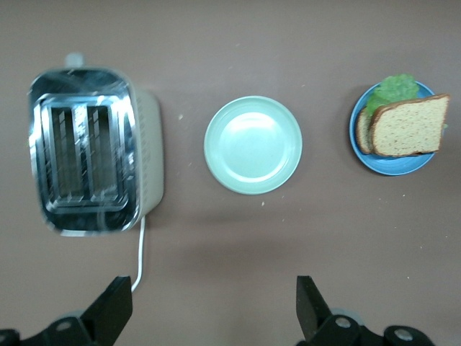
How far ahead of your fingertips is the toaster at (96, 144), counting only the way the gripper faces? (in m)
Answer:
0.266m
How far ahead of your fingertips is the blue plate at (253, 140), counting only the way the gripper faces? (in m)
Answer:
0.429m
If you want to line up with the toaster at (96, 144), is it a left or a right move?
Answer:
Left
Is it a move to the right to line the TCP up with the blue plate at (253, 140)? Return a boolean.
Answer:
True
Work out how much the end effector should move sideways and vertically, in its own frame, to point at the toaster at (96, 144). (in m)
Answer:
Left 0.197m, then up 0.087m
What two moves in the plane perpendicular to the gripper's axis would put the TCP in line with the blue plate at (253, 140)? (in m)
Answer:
Right 0.053m, then up 0.100m
